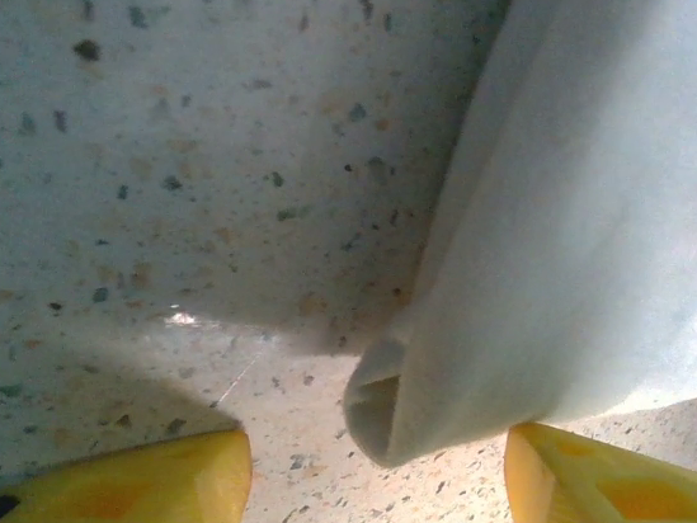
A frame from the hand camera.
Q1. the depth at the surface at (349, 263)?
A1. 8.4 cm

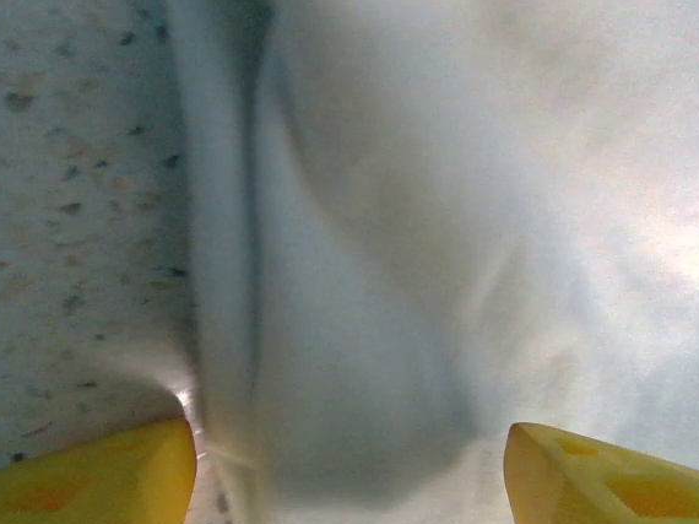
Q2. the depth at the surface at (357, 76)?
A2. 8.9 cm

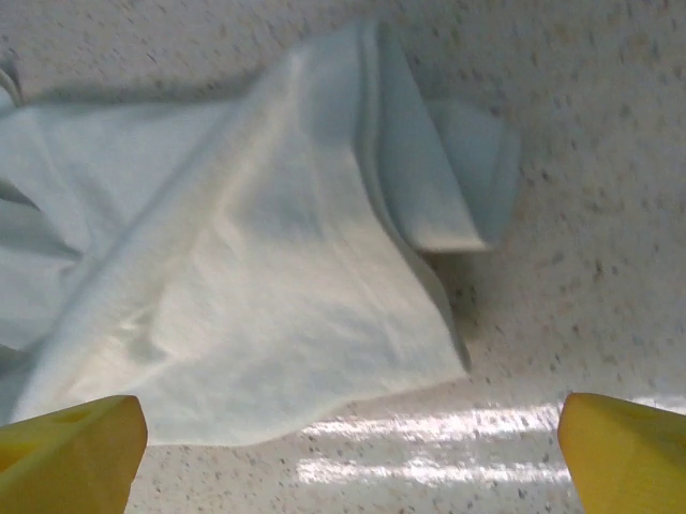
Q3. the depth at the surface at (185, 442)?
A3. 21.5 cm

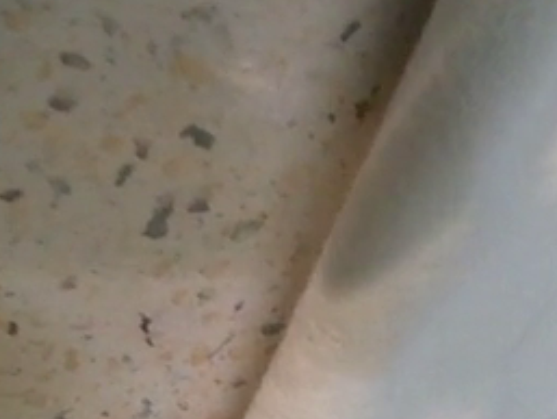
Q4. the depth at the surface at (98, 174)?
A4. 8.2 cm

